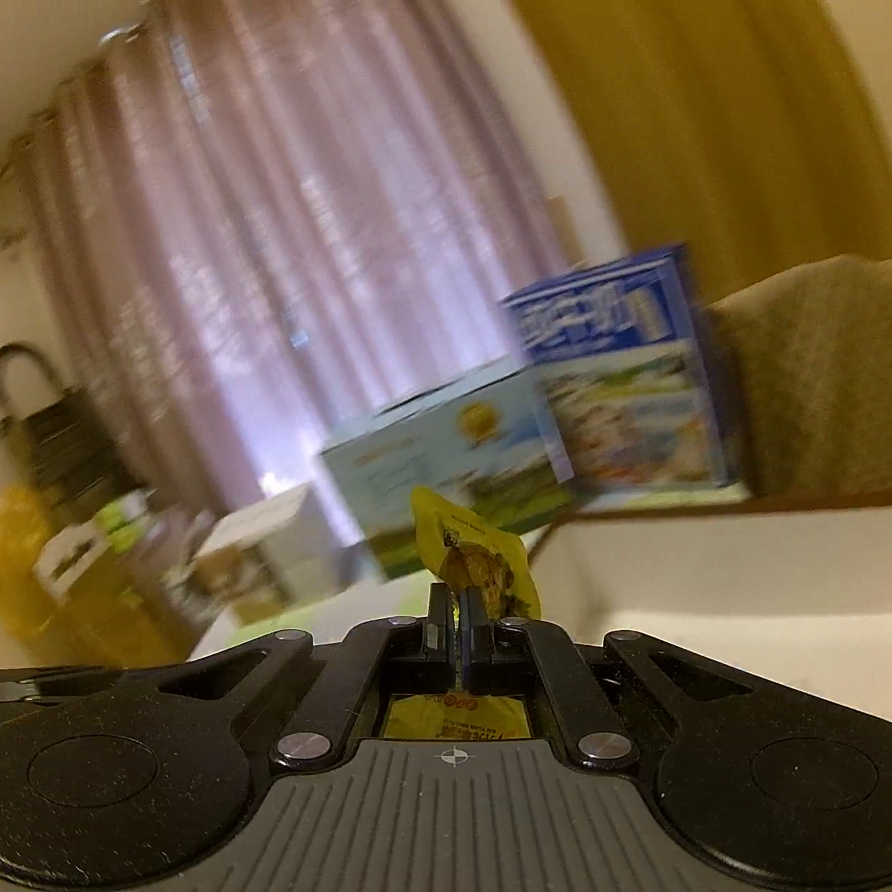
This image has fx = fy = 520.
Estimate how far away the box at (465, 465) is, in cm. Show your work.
True size ≈ 27.3 cm
Opposite edges: (353, 513), (555, 427)
Size in pixels = √((555 - 353)² + (513 - 427)²) = 220 px
Distance from the camera = focal length × true size / size in pixels = 520 × 27.3 / 220 = 64.5 cm
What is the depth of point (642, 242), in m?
0.589
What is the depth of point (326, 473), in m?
0.622
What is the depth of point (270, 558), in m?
0.674
